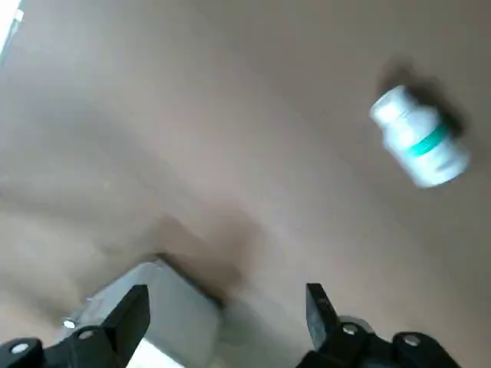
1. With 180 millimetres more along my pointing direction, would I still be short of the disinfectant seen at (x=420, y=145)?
nope
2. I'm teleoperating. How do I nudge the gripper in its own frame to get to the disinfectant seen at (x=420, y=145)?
right 17.1 centimetres; up 7.8 centimetres; forward 13.0 centimetres
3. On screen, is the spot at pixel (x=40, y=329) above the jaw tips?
nope
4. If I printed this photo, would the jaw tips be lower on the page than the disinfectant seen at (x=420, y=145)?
yep
